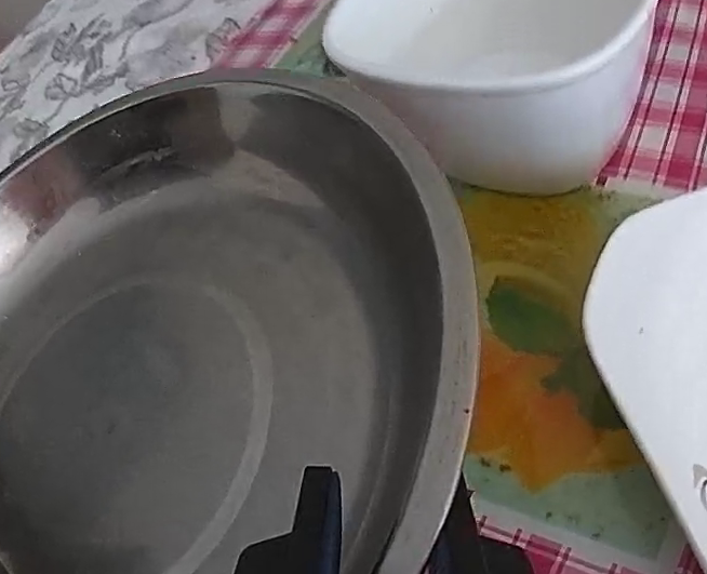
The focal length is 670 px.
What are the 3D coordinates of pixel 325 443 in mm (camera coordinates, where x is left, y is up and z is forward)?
(6, -36, 149)

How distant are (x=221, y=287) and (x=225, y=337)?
17mm

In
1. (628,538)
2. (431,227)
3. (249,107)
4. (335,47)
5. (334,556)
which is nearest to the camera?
(334,556)

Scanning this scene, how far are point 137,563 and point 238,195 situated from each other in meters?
0.108

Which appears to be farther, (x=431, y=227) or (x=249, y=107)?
(x=249, y=107)

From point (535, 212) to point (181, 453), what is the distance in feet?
0.455

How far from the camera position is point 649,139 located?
220mm

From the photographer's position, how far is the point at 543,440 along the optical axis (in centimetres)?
17.5

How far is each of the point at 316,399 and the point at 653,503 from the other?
3.61 inches

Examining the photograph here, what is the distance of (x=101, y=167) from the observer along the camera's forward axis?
8.44 inches

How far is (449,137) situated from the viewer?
204mm

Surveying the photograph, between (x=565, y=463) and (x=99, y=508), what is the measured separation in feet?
0.420

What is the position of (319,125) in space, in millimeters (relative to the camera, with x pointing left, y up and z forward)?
(9, 42, 170)

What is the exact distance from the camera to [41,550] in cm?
16.5

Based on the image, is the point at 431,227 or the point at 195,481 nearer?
the point at 431,227

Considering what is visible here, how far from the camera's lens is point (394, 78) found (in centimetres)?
18.6

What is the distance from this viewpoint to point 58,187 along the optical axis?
0.218 m

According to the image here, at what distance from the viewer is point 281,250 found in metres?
0.181

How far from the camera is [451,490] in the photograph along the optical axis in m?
0.099

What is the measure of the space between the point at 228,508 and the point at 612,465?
10.0 centimetres

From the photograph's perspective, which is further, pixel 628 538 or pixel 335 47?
pixel 335 47

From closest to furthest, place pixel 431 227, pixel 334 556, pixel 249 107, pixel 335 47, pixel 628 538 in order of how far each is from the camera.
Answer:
pixel 334 556 → pixel 431 227 → pixel 628 538 → pixel 249 107 → pixel 335 47

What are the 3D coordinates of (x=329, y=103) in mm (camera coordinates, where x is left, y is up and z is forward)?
(6, 47, 164)
